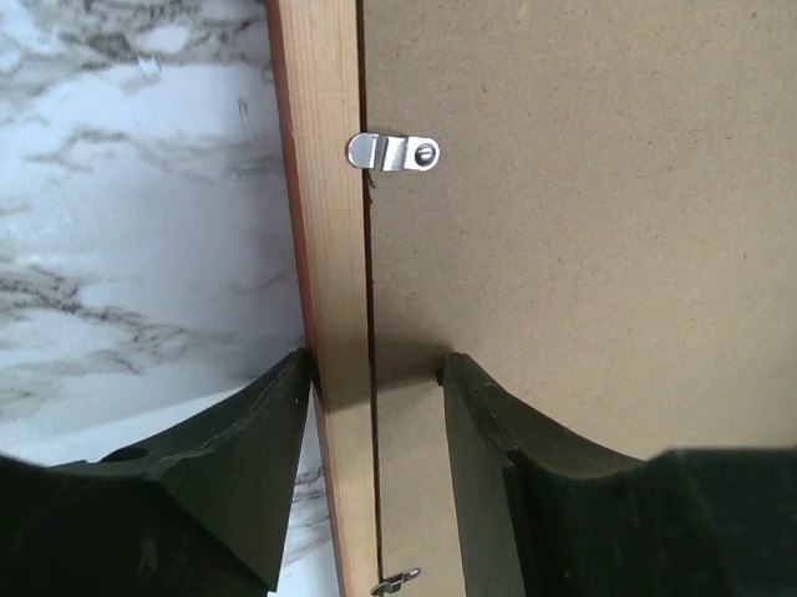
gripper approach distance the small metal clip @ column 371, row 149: 0.02 metres.
